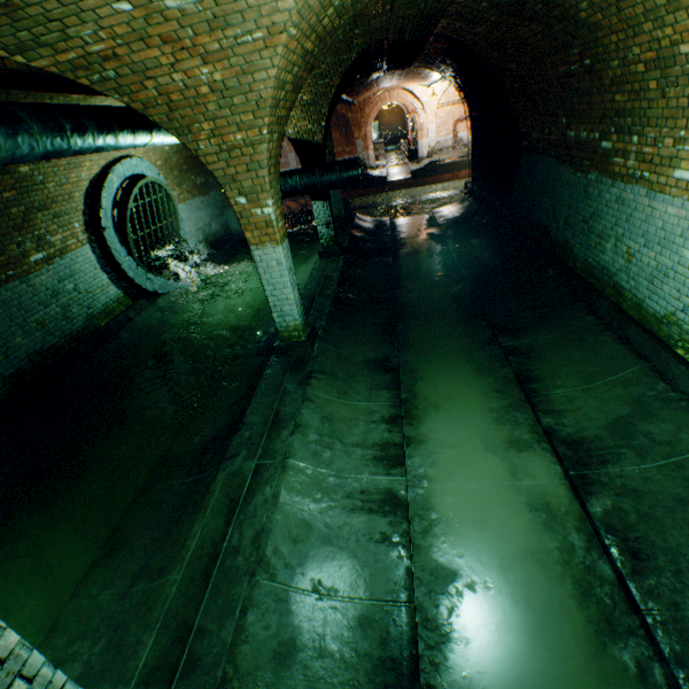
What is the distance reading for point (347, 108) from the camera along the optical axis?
2438 cm

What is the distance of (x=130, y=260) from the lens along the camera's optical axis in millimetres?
8771

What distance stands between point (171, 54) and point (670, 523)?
611 centimetres

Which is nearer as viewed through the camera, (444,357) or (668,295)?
(668,295)

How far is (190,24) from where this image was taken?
3.12 metres

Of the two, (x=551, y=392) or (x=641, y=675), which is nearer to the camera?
(x=641, y=675)

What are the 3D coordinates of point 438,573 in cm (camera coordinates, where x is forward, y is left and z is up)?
(334, -84, -206)

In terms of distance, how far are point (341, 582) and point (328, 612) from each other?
0.25m

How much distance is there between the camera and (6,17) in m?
2.82

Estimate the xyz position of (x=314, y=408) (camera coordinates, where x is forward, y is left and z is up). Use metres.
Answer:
(4.95, 0.42, -0.86)

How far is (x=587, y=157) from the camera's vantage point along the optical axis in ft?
18.4

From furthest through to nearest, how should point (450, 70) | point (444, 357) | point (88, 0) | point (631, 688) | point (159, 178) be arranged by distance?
point (450, 70) → point (159, 178) → point (444, 357) → point (88, 0) → point (631, 688)

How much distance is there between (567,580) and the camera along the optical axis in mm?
3135

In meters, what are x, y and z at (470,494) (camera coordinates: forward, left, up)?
(3.95, -1.33, -1.59)

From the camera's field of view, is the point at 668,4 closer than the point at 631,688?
No

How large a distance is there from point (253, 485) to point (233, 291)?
7.86 metres

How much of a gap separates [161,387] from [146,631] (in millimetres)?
4647

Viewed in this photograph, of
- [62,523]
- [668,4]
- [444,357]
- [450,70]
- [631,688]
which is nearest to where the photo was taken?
[631,688]

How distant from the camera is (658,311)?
4471mm

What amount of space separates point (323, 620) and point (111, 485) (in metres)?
3.58

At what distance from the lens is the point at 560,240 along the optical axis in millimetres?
6860

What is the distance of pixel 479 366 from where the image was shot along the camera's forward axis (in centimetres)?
578

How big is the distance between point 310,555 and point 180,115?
475cm
